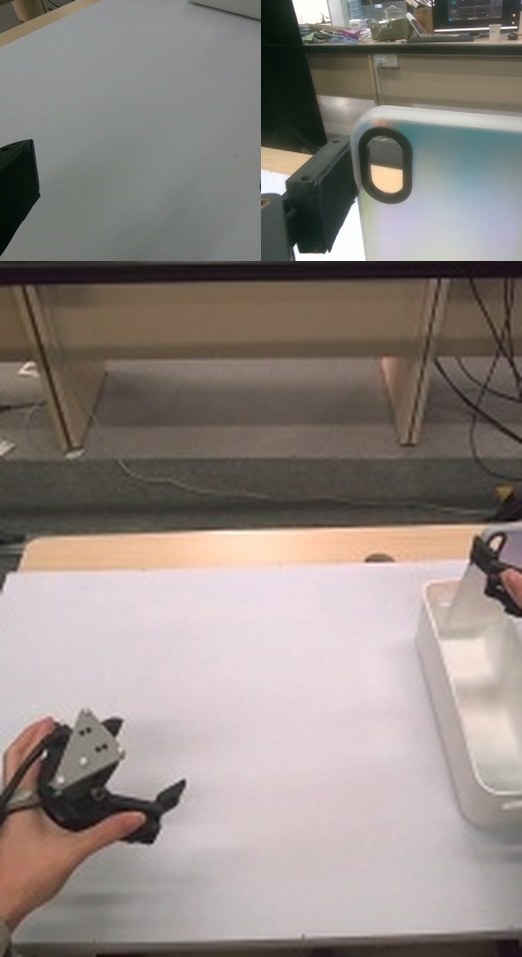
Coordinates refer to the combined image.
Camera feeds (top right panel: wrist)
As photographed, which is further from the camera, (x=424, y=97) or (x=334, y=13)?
(x=334, y=13)

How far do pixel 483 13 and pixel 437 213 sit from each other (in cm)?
178.1

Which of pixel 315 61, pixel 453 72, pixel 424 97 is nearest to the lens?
pixel 453 72

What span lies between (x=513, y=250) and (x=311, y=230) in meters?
0.074

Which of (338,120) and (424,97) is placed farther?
(338,120)

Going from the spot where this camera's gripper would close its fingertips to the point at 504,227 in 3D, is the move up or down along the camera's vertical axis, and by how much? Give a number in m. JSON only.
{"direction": "down", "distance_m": 0.029}

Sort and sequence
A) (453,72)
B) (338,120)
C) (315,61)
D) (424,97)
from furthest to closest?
(338,120), (315,61), (424,97), (453,72)

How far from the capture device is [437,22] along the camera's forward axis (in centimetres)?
169.5

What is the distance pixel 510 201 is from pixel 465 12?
179.1 centimetres

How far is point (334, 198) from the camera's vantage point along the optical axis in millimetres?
82

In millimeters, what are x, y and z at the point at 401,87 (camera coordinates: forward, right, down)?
(1710, 79, -309)

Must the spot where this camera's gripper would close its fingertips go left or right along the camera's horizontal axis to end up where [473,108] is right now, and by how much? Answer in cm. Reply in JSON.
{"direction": "right", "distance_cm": 53.8}

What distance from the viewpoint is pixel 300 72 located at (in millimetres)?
1423

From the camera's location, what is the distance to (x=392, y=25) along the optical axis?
1.664 metres

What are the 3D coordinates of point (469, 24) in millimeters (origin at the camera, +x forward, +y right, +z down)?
(1608, 549, -752)

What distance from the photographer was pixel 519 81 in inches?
53.22

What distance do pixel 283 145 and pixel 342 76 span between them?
0.643 metres

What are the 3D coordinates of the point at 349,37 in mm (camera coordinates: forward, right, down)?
(1865, -312, -710)

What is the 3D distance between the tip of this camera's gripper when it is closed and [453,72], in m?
1.493

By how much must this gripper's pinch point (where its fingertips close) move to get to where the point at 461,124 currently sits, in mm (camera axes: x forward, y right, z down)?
(-40, -4, -8)

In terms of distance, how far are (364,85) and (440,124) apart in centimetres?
179.4

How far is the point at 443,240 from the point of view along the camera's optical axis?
9.0 centimetres

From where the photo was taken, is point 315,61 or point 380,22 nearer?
point 380,22

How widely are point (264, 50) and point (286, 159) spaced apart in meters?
1.061

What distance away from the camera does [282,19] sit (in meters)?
1.306

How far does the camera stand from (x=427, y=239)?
92 mm

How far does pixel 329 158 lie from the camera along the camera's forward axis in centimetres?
8.4
